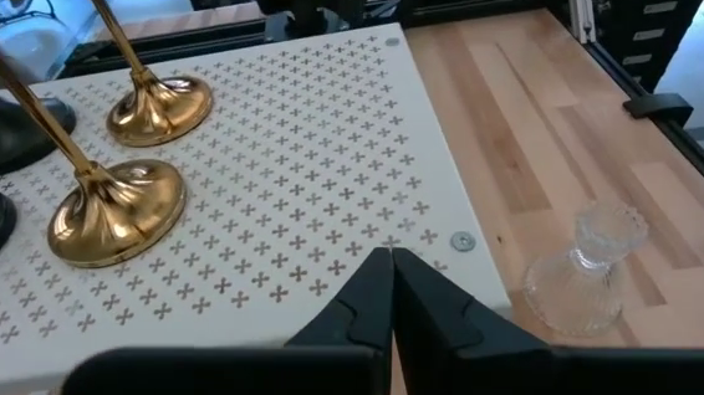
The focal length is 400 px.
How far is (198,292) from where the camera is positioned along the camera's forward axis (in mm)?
174

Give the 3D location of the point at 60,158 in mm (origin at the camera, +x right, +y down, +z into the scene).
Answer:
(-185, -25, 255)

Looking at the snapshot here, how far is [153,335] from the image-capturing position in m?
0.163

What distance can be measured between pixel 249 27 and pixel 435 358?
2.440 ft

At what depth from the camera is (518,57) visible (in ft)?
1.871

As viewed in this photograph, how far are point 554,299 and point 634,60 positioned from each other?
631 mm

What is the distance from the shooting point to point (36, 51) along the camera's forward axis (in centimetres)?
296.0

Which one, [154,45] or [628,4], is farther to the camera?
[154,45]

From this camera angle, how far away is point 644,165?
0.405 metres

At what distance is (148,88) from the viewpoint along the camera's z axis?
24.9 cm

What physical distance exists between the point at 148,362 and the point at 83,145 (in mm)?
278

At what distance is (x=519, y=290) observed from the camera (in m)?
0.333

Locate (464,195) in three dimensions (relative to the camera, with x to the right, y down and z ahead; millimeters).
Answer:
(53, -1, 191)

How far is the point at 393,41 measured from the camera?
0.297m

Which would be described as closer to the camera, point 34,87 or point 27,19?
point 34,87

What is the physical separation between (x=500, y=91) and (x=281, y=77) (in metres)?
0.343

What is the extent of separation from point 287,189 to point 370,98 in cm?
8.5

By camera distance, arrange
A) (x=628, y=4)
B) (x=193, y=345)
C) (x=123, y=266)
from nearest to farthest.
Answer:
(x=193, y=345), (x=123, y=266), (x=628, y=4)

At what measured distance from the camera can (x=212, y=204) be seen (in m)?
0.209

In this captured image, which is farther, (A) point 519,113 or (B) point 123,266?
(A) point 519,113

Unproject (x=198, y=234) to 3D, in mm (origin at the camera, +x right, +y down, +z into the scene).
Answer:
(-75, 18, 196)

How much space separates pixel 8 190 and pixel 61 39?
3.654 meters

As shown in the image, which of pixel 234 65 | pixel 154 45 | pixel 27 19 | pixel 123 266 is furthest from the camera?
pixel 27 19
